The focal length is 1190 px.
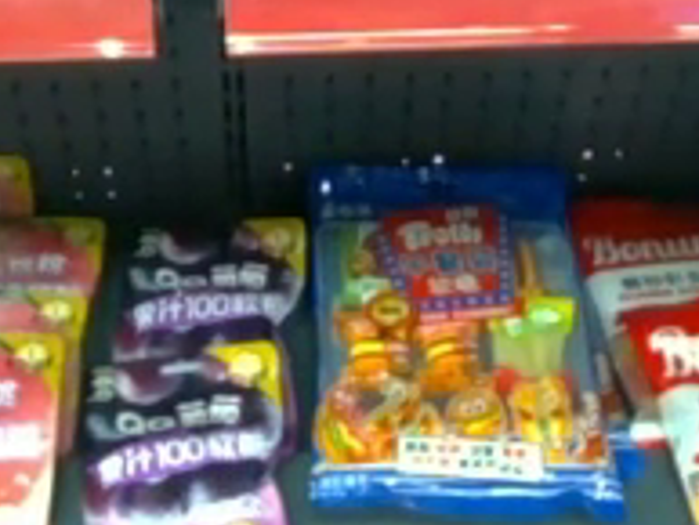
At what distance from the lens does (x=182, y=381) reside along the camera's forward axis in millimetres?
673

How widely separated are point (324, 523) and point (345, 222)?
188 mm

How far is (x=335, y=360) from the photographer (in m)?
0.659

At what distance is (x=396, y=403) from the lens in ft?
2.104

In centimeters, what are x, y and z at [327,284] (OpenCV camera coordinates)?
(-1.3, 1.2, 69.4)

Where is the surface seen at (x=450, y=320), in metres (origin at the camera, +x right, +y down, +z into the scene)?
(0.056, 0.031, 0.679)

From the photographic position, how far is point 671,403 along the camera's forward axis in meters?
0.655

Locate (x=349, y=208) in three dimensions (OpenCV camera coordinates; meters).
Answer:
(-0.001, -0.034, 0.735)

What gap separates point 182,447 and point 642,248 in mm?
297

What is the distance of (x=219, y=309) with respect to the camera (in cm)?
69.5

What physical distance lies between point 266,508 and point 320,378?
7.7 cm

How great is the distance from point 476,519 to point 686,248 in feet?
0.708

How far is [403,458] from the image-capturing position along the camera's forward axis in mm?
623

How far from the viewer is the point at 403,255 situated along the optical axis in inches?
27.89

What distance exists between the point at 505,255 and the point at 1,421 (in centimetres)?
30.1

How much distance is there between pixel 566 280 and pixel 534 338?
49mm

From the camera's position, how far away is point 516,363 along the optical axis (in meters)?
0.665

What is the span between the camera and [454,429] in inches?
24.95
